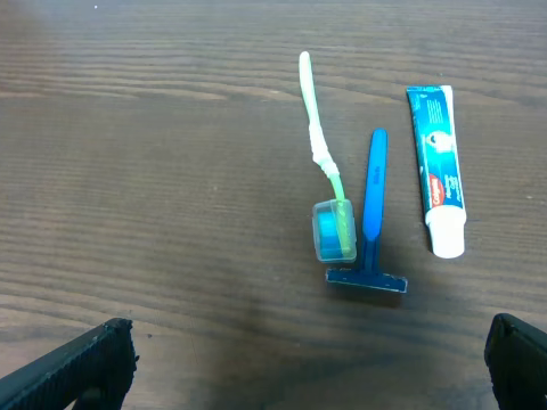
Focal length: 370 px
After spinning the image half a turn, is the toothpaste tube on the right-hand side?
no
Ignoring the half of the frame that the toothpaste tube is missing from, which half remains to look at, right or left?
right
